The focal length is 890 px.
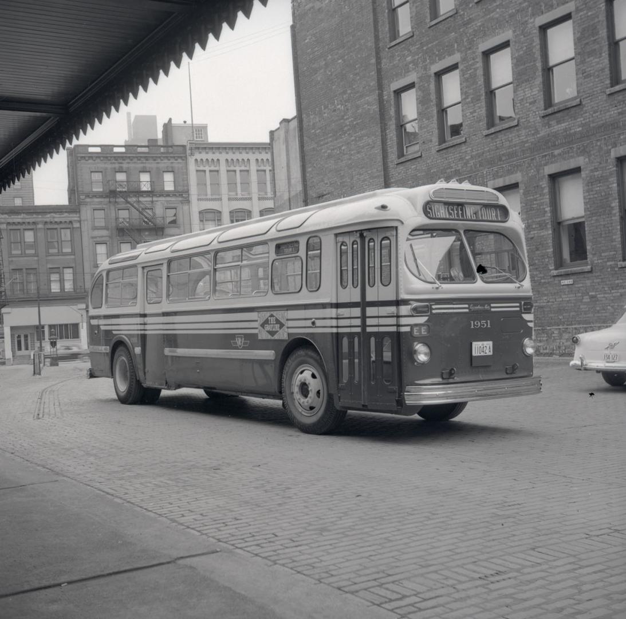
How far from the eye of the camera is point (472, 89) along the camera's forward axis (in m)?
24.6

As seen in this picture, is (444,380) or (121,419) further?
(121,419)

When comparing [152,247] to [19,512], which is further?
[152,247]

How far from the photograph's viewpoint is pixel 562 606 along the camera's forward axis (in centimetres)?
440

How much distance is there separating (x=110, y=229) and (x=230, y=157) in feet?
38.2

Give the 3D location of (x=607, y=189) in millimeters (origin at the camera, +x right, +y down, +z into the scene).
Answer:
(6843, -2771, 20688)

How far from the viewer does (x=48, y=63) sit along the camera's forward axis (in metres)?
4.71

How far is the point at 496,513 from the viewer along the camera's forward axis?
6512 mm

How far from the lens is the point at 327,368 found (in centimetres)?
1113

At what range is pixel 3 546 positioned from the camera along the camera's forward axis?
19.6 feet

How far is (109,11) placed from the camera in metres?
4.12

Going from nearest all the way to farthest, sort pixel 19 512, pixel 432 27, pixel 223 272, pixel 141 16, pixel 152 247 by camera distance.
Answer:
pixel 141 16
pixel 19 512
pixel 223 272
pixel 152 247
pixel 432 27

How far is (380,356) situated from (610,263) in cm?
1205

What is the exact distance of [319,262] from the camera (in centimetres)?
1148

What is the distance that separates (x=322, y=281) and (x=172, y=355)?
15.4 feet

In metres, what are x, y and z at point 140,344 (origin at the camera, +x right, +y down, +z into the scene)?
(-3.16, 0.64, 16.28)

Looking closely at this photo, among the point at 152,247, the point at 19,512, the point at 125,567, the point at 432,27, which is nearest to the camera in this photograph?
the point at 125,567

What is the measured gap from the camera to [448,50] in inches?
995

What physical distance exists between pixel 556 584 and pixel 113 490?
4.43 metres

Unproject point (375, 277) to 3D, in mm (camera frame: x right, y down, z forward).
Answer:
(744, -386, 10633)

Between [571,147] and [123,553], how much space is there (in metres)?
18.3

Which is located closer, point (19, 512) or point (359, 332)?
point (19, 512)

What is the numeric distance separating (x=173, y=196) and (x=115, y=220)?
5.18 metres
